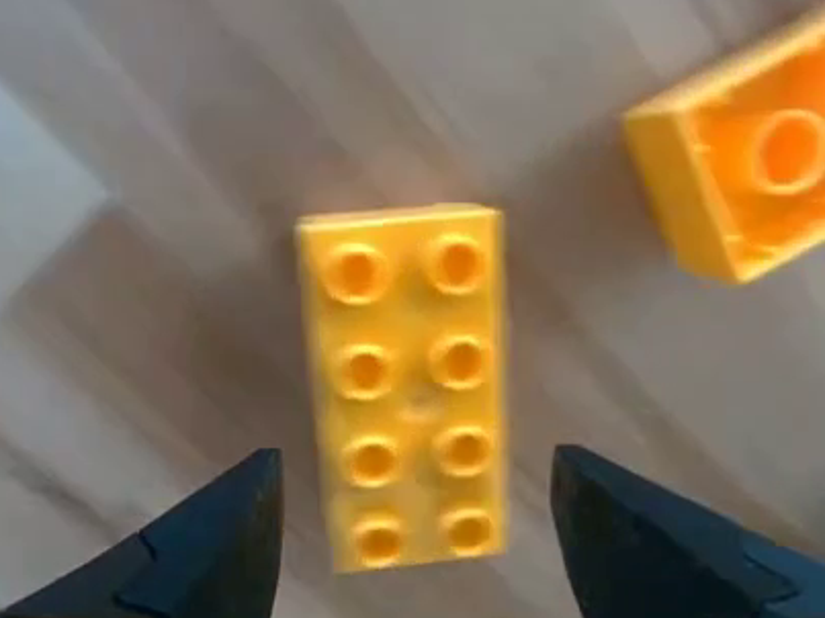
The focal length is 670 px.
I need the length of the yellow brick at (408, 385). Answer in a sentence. It's 60 mm long.
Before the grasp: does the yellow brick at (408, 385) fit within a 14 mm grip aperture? No.
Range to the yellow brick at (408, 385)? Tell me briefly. Maybe 108 mm.
